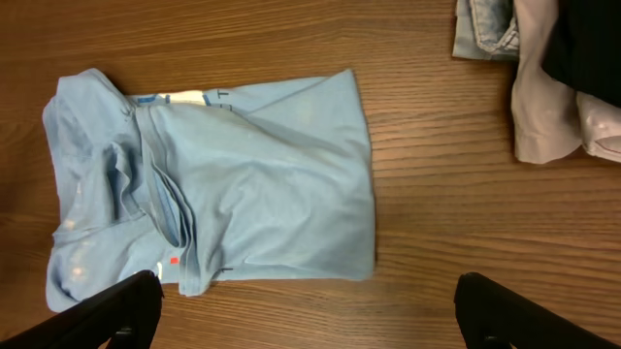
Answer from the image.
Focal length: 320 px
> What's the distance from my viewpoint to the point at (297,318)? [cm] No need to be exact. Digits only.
34
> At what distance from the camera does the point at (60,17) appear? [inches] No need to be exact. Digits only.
16
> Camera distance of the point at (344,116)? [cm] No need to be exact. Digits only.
33
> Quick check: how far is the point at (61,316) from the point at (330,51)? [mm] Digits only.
321
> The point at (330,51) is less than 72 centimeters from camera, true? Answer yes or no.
yes
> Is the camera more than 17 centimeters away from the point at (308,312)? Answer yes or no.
yes
